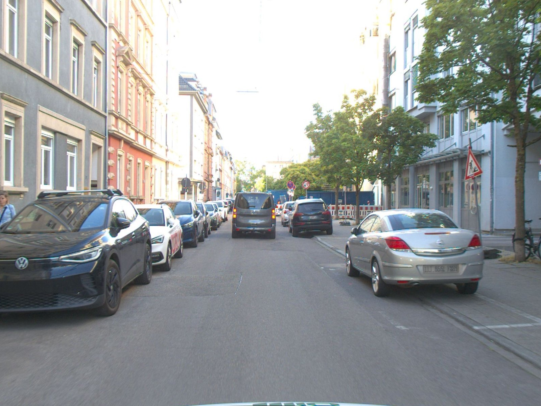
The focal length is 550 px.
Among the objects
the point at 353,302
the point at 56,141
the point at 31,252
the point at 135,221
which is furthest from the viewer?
the point at 56,141

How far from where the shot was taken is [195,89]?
6309 centimetres

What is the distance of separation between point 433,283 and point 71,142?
48.1 ft

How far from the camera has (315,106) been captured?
136ft

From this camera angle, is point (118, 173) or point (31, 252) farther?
point (118, 173)

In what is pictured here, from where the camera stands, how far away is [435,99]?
46.1 ft

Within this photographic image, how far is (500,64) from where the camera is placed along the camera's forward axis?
13060 mm

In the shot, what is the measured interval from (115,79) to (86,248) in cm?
1897

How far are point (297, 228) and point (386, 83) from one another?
2020cm

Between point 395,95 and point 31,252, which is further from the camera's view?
point 395,95

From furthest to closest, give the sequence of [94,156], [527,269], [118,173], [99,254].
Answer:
[118,173]
[94,156]
[527,269]
[99,254]

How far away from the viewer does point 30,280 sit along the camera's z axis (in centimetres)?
663

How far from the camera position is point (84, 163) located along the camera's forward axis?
67.1 feet

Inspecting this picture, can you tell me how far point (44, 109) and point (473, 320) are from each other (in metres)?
13.9

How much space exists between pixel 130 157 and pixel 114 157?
291 cm

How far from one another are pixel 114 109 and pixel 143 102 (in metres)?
7.71

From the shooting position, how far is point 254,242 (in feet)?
66.0

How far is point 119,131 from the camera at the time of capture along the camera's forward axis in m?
24.8

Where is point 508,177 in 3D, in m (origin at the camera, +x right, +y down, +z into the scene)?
(10.12, -1.03, 23.29)

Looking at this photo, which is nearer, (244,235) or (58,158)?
(58,158)

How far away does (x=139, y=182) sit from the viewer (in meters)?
31.1

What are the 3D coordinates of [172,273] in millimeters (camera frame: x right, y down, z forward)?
(-2150, 1471, 11974)

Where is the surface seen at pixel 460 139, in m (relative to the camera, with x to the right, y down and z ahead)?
(9.44, -3.03, 27.21)
